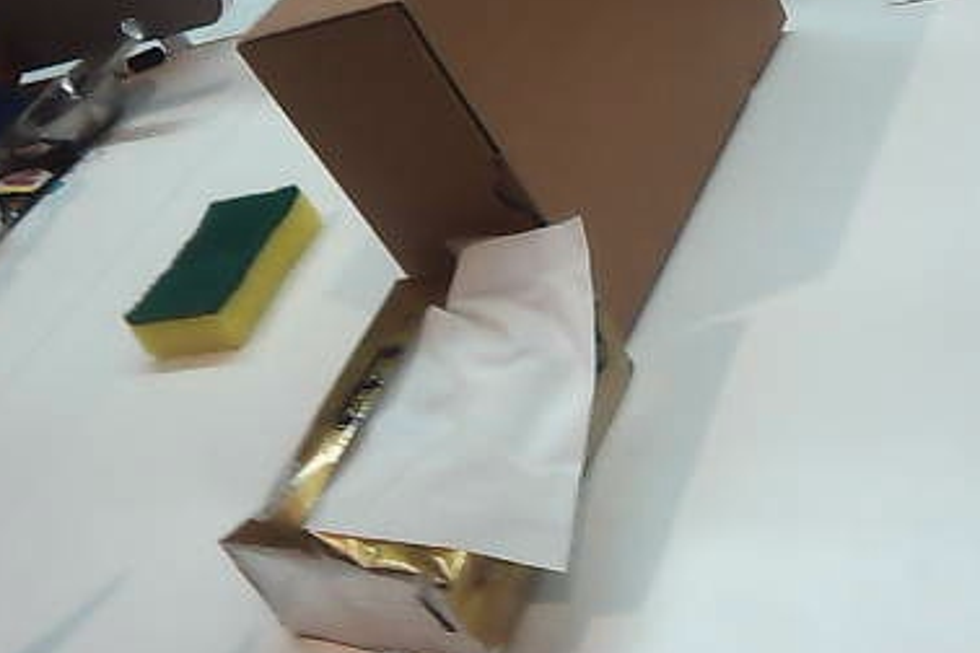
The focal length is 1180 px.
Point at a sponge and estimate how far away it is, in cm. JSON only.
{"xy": [200, 307], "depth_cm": 62.9}
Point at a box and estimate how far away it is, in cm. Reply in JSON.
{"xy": [535, 40], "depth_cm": 45.2}
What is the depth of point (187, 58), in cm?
107.8
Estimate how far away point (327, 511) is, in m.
0.396
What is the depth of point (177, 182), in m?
0.853
